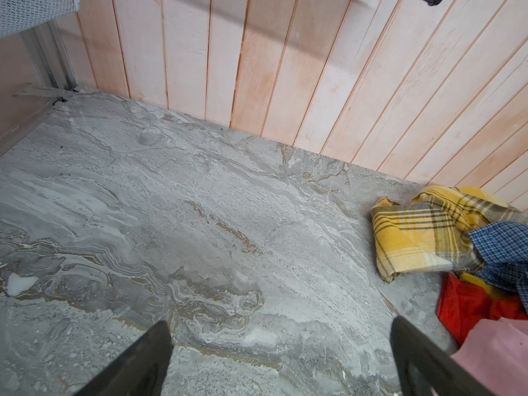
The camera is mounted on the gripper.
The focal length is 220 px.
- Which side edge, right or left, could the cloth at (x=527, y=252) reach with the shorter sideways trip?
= right
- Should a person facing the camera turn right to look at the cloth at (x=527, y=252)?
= no
